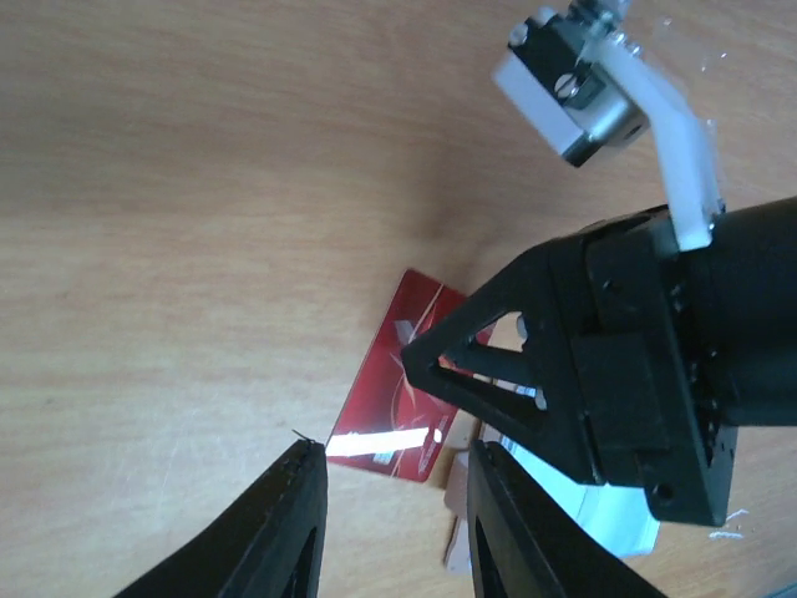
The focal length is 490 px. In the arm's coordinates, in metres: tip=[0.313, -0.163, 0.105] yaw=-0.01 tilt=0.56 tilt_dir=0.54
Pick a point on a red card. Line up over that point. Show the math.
Red card: at (391, 429)
Going straight down, the gripper lands at: (276, 346)
Gap right in the image ≈ 0.048 m
Gap up in the image ≈ -0.042 m
Image right, in the arm's axes = (cos(yaw), sin(yaw)) = (cos(-0.01), sin(-0.01)) = (1.000, -0.010)
Image up, in the arm's axes = (-sin(yaw), cos(yaw)) = (0.010, 1.000)
Move = gap right × image right + gap up × image up = 0.048 × (1.000, -0.010) + (-0.042) × (0.010, 1.000) = (0.048, -0.042) m
Goal = tip + move = (0.313, -0.163) + (0.048, -0.042) = (0.361, -0.205) m
Distance to move = √(0.048² + (-0.042)²) = 0.064 m
Lined up to begin with (within 0.02 m)? 0.064 ≥ 0.02, so no
